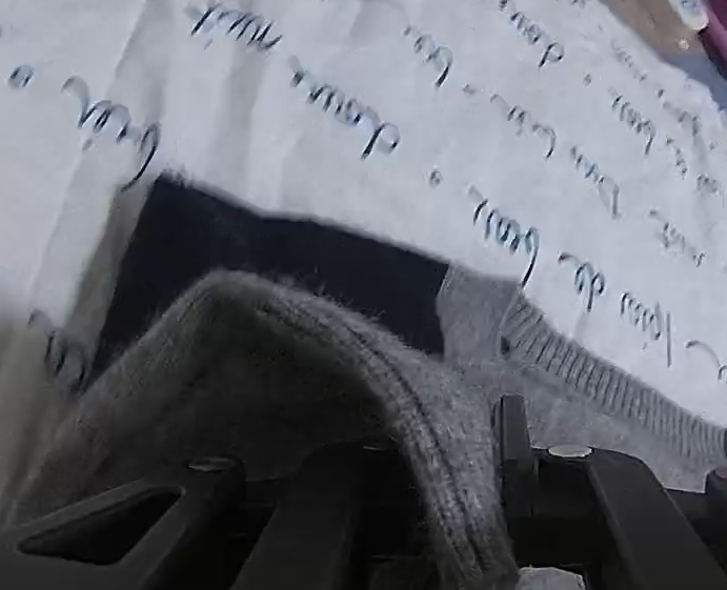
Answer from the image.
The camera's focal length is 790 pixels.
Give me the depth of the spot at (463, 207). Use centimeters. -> Around 28.4 cm.
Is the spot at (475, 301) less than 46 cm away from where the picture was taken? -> Yes
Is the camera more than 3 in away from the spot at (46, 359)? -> Yes
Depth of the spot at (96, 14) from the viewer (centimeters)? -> It's 22.0 cm away.
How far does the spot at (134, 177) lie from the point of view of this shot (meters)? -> It's roughly 0.208 m from the lens.
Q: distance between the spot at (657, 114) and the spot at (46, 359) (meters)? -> Best guess: 0.364 m.
